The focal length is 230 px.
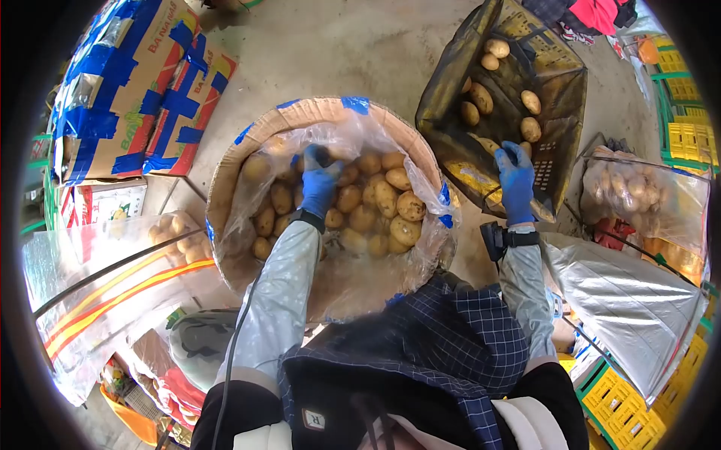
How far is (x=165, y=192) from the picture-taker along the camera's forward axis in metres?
0.570

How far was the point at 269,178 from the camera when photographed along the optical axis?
0.449m

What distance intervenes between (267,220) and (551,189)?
0.762m

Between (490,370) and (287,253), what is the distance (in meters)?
0.333

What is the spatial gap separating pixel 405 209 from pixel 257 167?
0.336 metres

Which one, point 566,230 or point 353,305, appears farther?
point 566,230

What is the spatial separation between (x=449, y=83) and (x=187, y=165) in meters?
0.762

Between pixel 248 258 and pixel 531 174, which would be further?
pixel 248 258

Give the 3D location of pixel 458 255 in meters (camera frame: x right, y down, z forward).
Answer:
(0.265, 0.073, 0.682)

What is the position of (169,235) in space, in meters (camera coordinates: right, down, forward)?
(-0.623, 0.011, 0.502)

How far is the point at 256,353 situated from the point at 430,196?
352 millimetres

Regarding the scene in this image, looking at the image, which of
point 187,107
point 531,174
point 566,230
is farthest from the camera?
point 566,230

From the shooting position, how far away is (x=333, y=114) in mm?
404

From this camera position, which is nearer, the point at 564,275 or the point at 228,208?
the point at 228,208

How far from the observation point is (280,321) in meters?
0.288

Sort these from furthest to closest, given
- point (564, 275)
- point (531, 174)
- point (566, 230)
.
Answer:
point (566, 230), point (564, 275), point (531, 174)

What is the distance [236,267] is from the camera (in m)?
0.432

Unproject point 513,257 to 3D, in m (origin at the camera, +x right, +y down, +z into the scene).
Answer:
(0.237, 0.043, 0.338)

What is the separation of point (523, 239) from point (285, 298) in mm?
384

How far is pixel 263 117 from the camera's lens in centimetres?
34.0

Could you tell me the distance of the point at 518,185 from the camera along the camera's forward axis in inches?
12.62

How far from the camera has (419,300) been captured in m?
0.403

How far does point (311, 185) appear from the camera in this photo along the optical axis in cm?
42.9
